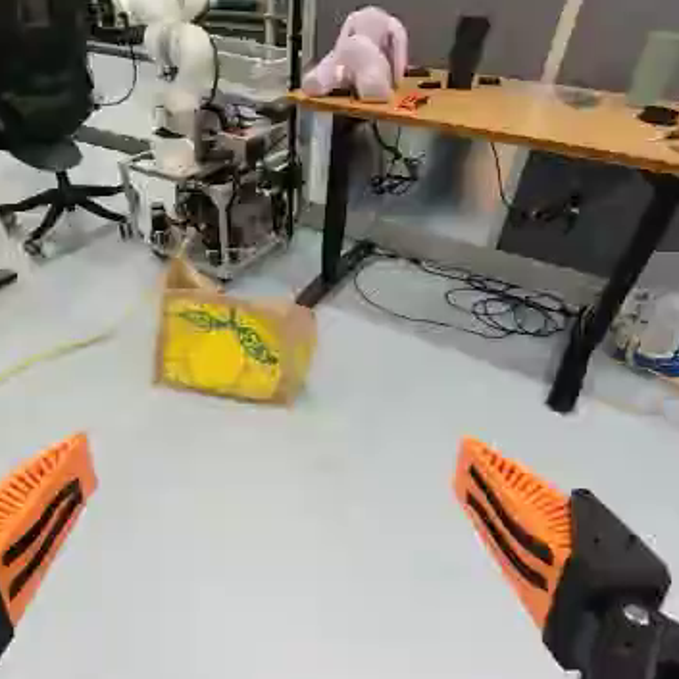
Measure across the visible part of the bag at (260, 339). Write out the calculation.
True span ≈ 43.6 cm
Edge pixels: (160, 318), (314, 351)
Apparent span = √((314 − 160)² + (351 − 318)²) = 157 px
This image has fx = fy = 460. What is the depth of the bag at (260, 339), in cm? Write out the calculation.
Distance from the camera = focal length × true span / apparent span = 460 × 43.6 / 157 = 127.7 cm
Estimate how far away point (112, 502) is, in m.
1.10
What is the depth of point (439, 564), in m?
0.99
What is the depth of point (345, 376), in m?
1.43
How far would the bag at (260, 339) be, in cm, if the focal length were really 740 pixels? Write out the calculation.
Distance from the camera = focal length × true span / apparent span = 740 × 43.6 / 157 = 205.5 cm
